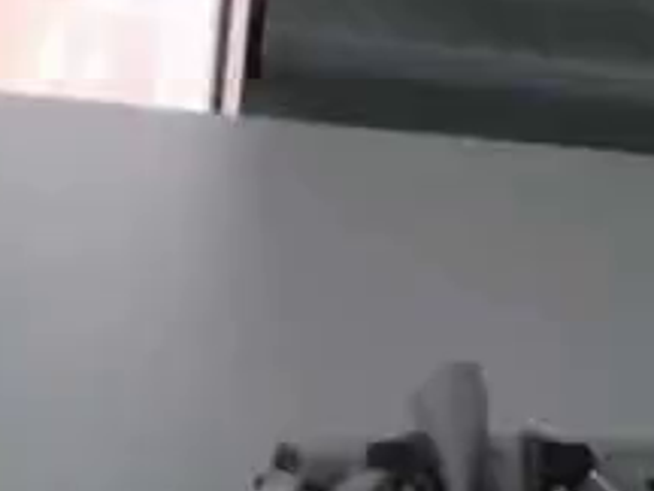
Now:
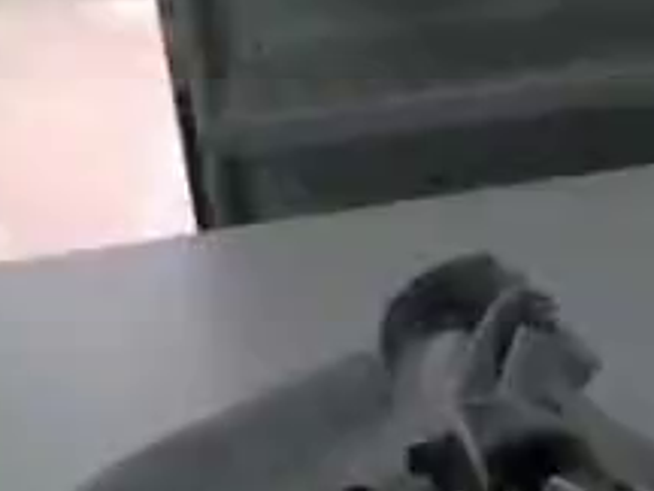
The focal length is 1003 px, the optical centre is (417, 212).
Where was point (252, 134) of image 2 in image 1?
[286, 44]
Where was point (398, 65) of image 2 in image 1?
[432, 15]
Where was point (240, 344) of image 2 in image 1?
[468, 243]
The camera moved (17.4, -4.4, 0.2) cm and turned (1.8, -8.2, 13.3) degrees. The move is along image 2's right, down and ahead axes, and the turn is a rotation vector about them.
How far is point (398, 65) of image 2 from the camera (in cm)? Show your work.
Same point in image 1: (432, 15)
Lens distortion: small
Without the rotation = (432, 15) rotated by (-1.8, 8.2, -13.3) degrees = (533, 31)
Parallax in x = 533 - 398 = 135 px
Pixels from centre = 533 - 417 = 116 px
Depth = (focal length · move right - pixels from centre · move ahead) / parallax = (1003 · 17.4 - 116 · 0.2) / 135 = (17452.2 - 23.2) / 135 = 17429 / 135 = 129.1 cm
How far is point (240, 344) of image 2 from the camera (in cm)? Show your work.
Same point in image 1: (468, 243)
Lens distortion: small
Without the rotation = (468, 243) rotated by (-1.8, 8.2, -13.3) degrees = (622, 246)
Parallax in x = 622 - 240 = 382 px
Pixels from centre = 622 - 417 = 205 px
Depth = (focal length · move right - pixels from centre · move ahead) / parallax = (1003 · 17.4 - 205 · 0.2) / 382 = (17452.2 - 41) / 382 = 17411.2 / 382 = 45.6 cm
